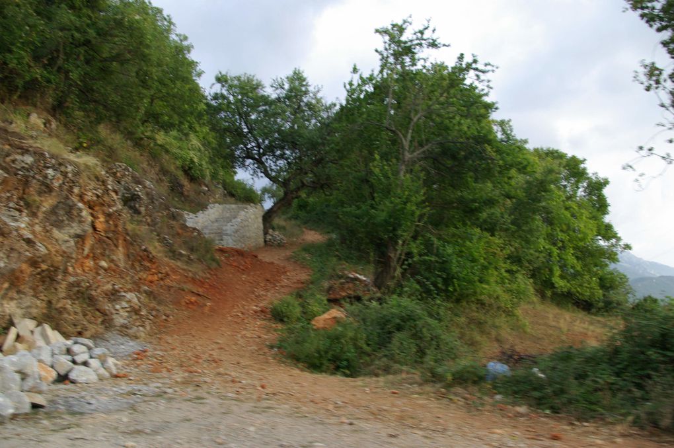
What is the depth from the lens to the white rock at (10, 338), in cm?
725.6
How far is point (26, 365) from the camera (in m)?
5.973
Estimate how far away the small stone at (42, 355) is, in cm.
711.7
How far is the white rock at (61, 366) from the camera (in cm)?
699.6
